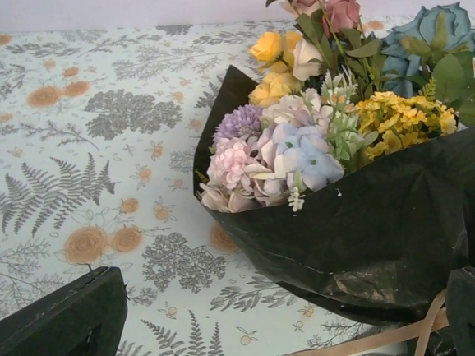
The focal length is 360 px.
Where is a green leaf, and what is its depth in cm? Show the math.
Position in the image: (367, 51)
Edges: (353, 56), (380, 44)
Apparent size = √((380 - 353)² + (56 - 44)²) = 30 px
True size ≈ 3.2 cm
Depth = focal length × true size / apparent size = 360 × 3.2 / 30 = 38.4 cm
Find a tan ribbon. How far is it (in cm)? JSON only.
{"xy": [418, 330], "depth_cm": 30.1}
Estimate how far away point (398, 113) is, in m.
0.317
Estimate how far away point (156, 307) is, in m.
0.329
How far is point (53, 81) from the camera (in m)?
0.492
